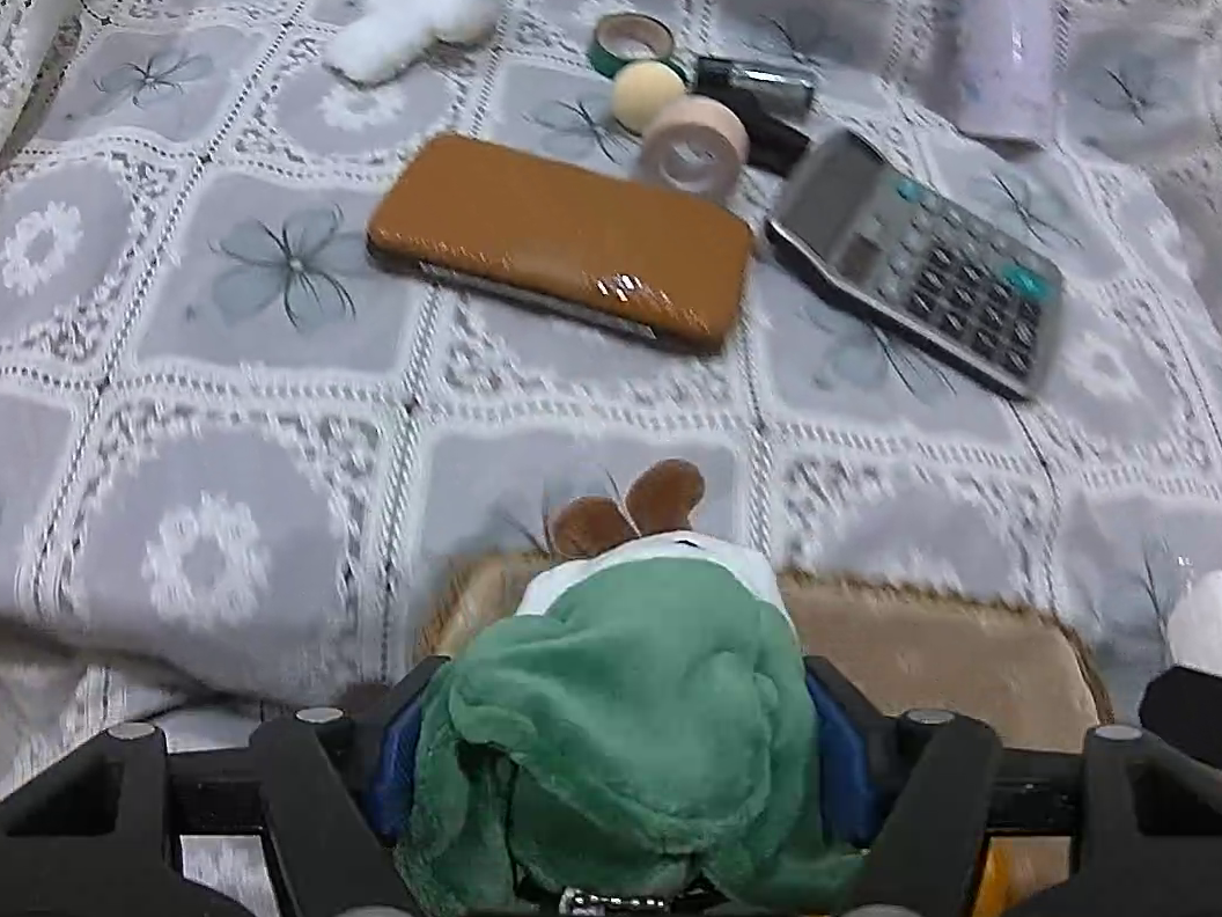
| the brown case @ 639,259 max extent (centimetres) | 14.9 |
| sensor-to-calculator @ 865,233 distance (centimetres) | 37.9 |
